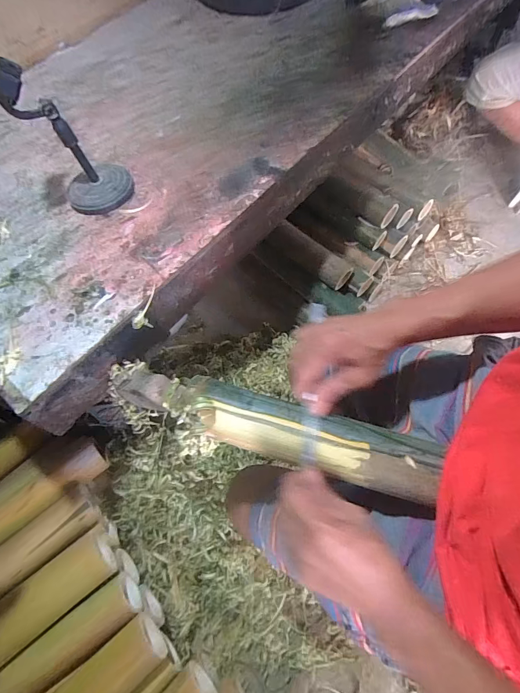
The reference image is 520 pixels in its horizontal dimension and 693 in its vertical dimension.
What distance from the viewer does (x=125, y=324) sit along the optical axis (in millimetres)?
504

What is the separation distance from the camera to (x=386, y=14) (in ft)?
2.696

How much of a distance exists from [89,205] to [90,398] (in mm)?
305

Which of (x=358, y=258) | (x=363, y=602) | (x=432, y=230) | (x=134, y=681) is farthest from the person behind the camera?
(x=432, y=230)

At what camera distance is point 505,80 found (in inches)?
39.24

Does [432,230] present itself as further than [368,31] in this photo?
Yes

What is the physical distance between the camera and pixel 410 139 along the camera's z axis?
4.398 ft

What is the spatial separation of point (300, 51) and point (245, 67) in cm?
12.8

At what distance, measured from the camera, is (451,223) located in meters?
1.233

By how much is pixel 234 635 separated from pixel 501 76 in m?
1.516

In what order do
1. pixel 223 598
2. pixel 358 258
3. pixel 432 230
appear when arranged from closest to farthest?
pixel 223 598, pixel 358 258, pixel 432 230

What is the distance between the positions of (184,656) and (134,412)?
49.1 centimetres

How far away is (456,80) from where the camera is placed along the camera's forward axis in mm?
1667

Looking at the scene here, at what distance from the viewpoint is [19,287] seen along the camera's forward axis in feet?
1.721

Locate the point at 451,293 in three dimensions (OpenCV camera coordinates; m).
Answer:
(0.207, -0.059, 0.400)

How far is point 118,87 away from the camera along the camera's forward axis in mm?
754

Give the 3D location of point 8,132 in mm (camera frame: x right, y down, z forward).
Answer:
(-495, -423, 694)

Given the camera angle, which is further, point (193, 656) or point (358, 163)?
point (358, 163)

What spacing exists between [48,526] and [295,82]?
964mm

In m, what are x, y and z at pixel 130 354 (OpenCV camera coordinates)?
(-0.197, 0.011, 0.556)

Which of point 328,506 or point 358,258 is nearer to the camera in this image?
point 328,506

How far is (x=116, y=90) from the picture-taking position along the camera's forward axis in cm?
75.3

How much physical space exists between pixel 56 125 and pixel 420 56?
2.498 feet
